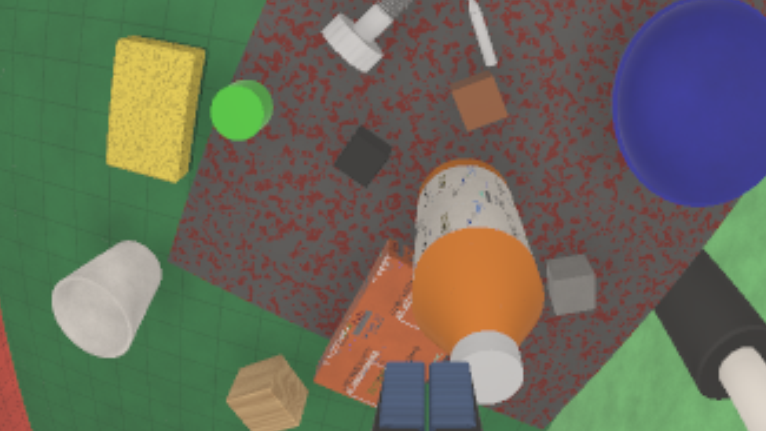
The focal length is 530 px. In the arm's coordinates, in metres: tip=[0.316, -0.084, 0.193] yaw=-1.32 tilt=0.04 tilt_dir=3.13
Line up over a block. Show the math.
Block: at (364, 156)
Where the gripper would land: (430, 122)
Offset right in the picture ≈ -0.042 m
Offset up in the picture ≈ -0.016 m
Picture right, in the arm's axes = (cos(yaw), sin(yaw)) = (cos(-1.32), sin(-1.32)) = (0.248, -0.969)
Picture up, in the arm's axes = (-sin(yaw), cos(yaw)) = (0.969, 0.248)
Move = offset right × picture right + offset up × picture up = -0.042 × (0.248, -0.969) + (-0.016) × (0.969, 0.248) = (-0.026, 0.037) m
Goal = tip + move = (0.316, -0.084) + (-0.026, 0.037) = (0.290, -0.047) m
Distance to move = √((-0.026)² + 0.037²) = 0.045 m
Lined up before the move (within 0.02 m)? 0.045 ≥ 0.02, so no
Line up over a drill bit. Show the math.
Drill bit: at (474, 8)
Where the gripper would land: (430, 122)
Offset right in the picture ≈ 0.028 m
Offset up in the picture ≈ 0.077 m
Picture right, in the arm's axes = (cos(yaw), sin(yaw)) = (cos(-1.32), sin(-1.32)) = (0.248, -0.969)
Picture up, in the arm's axes = (-sin(yaw), cos(yaw)) = (0.969, 0.248)
Move = offset right × picture right + offset up × picture up = 0.028 × (0.248, -0.969) + 0.077 × (0.969, 0.248) = (0.082, -0.008) m
Goal = tip + move = (0.316, -0.084) + (0.082, -0.008) = (0.398, -0.092) m
Distance to move = √(0.082² + (-0.008)²) = 0.082 m
Lined up before the move (within 0.02 m)? 0.082 ≥ 0.02, so no
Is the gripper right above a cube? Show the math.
Cube: at (479, 100)
Where the gripper would land: (430, 122)
Offset right in the picture ≈ 0.030 m
Offset up in the picture ≈ 0.021 m
Picture right, in the arm's axes = (cos(yaw), sin(yaw)) = (cos(-1.32), sin(-1.32)) = (0.248, -0.969)
Picture up, in the arm's axes = (-sin(yaw), cos(yaw)) = (0.969, 0.248)
Move = offset right × picture right + offset up × picture up = 0.030 × (0.248, -0.969) + 0.021 × (0.969, 0.248) = (0.028, -0.024) m
Goal = tip + move = (0.316, -0.084) + (0.028, -0.024) = (0.344, -0.108) m
Distance to move = √(0.028² + (-0.024)²) = 0.037 m
Lined up (within 0.02 m)? 0.037 ≥ 0.02, so no
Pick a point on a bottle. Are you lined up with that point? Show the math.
Bottle: at (474, 274)
Where the gripper would land: (430, 122)
Offset right in the picture ≈ 0.020 m
Offset up in the picture ≈ -0.034 m
Picture right, in the arm's axes = (cos(yaw), sin(yaw)) = (cos(-1.32), sin(-1.32)) = (0.248, -0.969)
Picture up, in the arm's axes = (-sin(yaw), cos(yaw)) = (0.969, 0.248)
Move = offset right × picture right + offset up × picture up = 0.020 × (0.248, -0.969) + (-0.034) × (0.969, 0.248) = (-0.028, -0.028) m
Goal = tip + move = (0.316, -0.084) + (-0.028, -0.028) = (0.288, -0.112) m
Distance to move = √((-0.028)² + (-0.028)²) = 0.040 m
Lined up (within 0.02 m)? 0.040 ≥ 0.02, so no
